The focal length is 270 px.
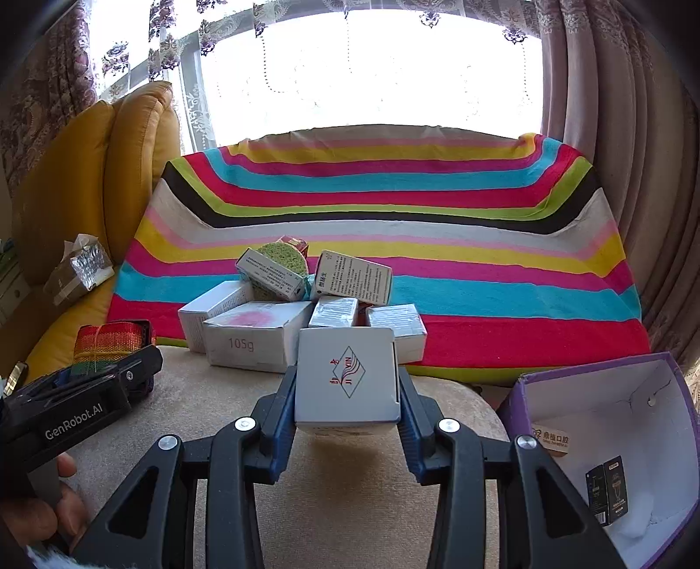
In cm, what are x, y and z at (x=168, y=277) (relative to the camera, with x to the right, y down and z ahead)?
(-28.9, -4.1, 37.1)

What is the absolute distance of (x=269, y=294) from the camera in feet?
0.879

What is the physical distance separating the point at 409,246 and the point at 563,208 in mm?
344

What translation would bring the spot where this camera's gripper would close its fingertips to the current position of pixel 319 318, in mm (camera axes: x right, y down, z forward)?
(-21, -25, 78)

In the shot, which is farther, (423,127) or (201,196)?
(423,127)

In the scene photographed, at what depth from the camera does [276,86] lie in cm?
53.5

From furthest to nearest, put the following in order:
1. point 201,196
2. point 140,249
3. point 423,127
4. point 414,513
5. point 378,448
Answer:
1. point 423,127
2. point 201,196
3. point 140,249
4. point 378,448
5. point 414,513

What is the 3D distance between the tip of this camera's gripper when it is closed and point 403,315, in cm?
10.5

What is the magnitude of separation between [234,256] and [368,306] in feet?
0.863

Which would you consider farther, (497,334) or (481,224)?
(481,224)

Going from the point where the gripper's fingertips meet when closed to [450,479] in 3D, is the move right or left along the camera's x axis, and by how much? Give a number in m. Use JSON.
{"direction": "right", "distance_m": 0.026}

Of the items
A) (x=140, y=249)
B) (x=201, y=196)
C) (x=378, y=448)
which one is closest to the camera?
(x=378, y=448)

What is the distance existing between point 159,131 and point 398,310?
637 mm

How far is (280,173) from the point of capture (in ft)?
1.993

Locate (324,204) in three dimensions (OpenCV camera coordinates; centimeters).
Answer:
(-4.4, -20.5, 53.4)

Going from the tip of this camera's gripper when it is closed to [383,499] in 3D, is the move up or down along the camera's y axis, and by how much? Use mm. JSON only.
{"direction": "down", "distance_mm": 48}

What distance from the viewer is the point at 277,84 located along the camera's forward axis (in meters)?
0.531

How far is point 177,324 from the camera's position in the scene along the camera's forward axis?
28.2 cm

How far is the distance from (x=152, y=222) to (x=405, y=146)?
1.913 ft

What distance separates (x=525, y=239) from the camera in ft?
1.246

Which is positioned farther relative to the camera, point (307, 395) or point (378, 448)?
point (378, 448)

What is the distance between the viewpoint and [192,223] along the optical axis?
466mm

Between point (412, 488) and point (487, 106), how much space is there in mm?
790

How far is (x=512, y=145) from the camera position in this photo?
50.8cm

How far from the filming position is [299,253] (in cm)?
29.9

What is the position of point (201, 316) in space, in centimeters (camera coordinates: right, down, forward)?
(-11.7, 1.1, 19.7)

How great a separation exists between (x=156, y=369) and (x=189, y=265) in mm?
306
